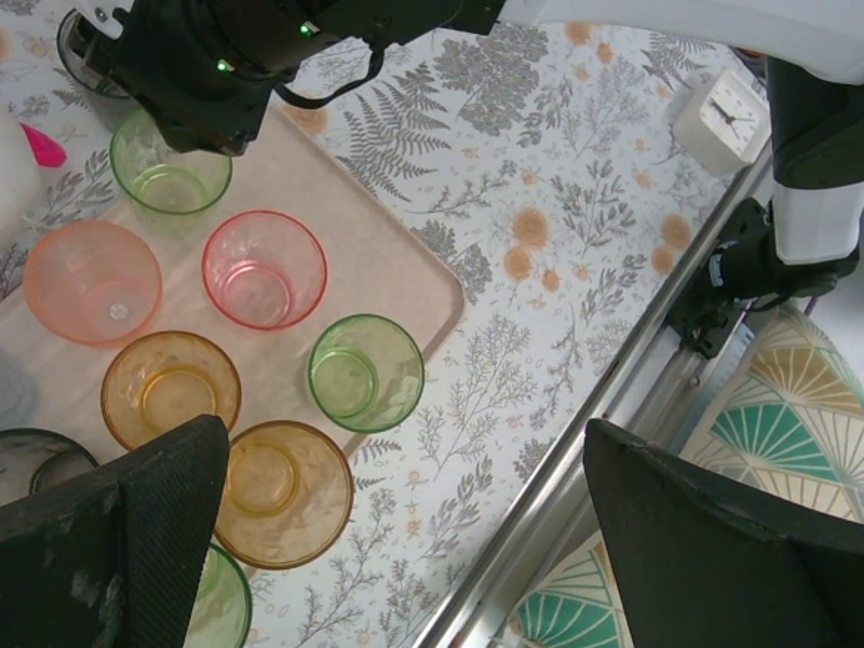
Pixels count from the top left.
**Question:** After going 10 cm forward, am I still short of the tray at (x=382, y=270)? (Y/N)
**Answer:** Y.

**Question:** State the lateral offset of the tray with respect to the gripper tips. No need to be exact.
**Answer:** 2 cm left.

